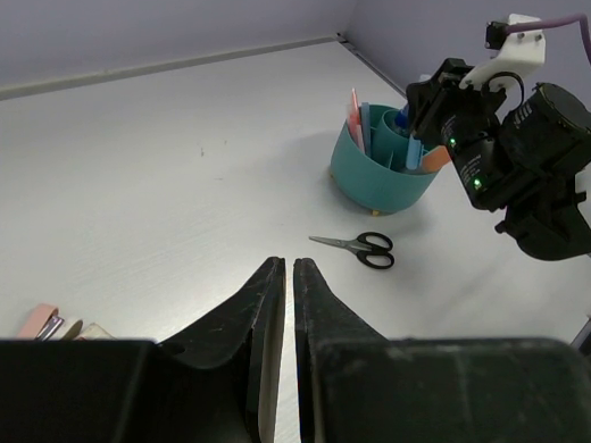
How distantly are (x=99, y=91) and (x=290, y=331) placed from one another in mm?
449

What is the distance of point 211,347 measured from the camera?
7.5 cm

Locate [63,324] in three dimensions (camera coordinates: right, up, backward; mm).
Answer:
(-212, -94, -409)

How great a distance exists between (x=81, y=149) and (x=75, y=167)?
0.109ft

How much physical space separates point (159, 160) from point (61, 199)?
13.1 cm

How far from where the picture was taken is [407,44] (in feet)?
2.955

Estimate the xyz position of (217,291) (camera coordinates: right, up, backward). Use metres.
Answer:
(-0.086, -0.077, -0.494)

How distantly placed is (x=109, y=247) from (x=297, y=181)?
0.880ft

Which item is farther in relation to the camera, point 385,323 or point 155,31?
point 155,31

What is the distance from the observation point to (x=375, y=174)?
1.903ft

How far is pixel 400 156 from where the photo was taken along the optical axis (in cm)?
59.8

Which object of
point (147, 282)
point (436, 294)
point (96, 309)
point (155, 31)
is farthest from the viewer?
point (155, 31)

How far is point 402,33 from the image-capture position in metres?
0.900

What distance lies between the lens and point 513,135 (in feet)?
1.261

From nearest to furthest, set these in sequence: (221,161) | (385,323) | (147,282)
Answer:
(147,282)
(385,323)
(221,161)

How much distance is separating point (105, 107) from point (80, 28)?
4.68 inches

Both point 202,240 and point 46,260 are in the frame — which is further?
point 202,240

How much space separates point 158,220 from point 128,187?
2.45 inches

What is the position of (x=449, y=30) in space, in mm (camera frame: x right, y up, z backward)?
(289, 360, -821)

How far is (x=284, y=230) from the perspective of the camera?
577 mm

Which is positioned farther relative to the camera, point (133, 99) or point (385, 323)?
point (133, 99)

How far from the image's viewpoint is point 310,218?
0.601m

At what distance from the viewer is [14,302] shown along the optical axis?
428mm
